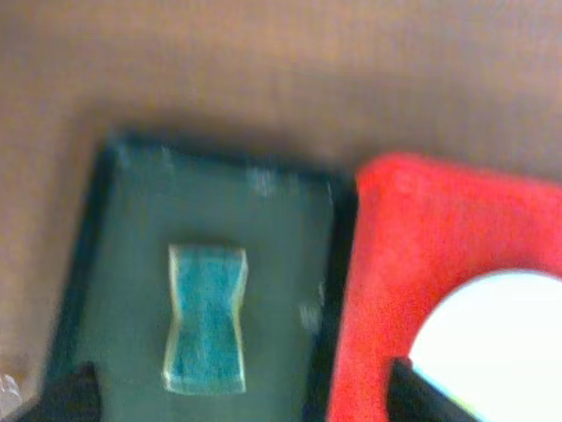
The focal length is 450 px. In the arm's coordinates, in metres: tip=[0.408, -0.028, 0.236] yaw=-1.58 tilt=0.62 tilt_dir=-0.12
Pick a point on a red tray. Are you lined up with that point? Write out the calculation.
Red tray: at (457, 222)
Going straight down, the gripper lands at: (219, 323)
Error right in the picture: about 0.192 m
Error up in the picture: about 0.080 m
Picture right, in the arm's axes = (cos(yaw), sin(yaw)) = (cos(-1.58), sin(-1.58)) = (-0.009, -1.000)
Picture up, in the arm's axes = (-sin(yaw), cos(yaw)) = (1.000, -0.009)
Move = error right * picture right + error up * picture up = 0.192 * (-0.009, -1.000) + 0.080 * (1.000, -0.009) = (0.078, -0.193) m
Goal = tip + move = (0.408, -0.028) + (0.078, -0.193) = (0.486, -0.221) m
Length of the move = sqrt(0.078^2 + (-0.193)^2) = 0.208 m
Lined up (within 0.02 m)? 0.208 >= 0.02, so no
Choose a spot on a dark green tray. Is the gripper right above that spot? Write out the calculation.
Dark green tray: at (176, 193)
Going straight down, the gripper lands at: (219, 323)
Error right in the picture: about -0.034 m
Error up in the picture: about 0.096 m
Picture right, in the arm's axes = (cos(yaw), sin(yaw)) = (cos(-1.58), sin(-1.58)) = (-0.009, -1.000)
Picture up, in the arm's axes = (-sin(yaw), cos(yaw)) = (1.000, -0.009)
Move = error right * picture right + error up * picture up = -0.034 * (-0.009, -1.000) + 0.096 * (1.000, -0.009) = (0.096, 0.033) m
Goal = tip + move = (0.408, -0.028) + (0.096, 0.033) = (0.504, 0.005) m
Length of the move = sqrt(0.096^2 + 0.033^2) = 0.102 m
Lined up (within 0.02 m)? 0.102 >= 0.02, so no
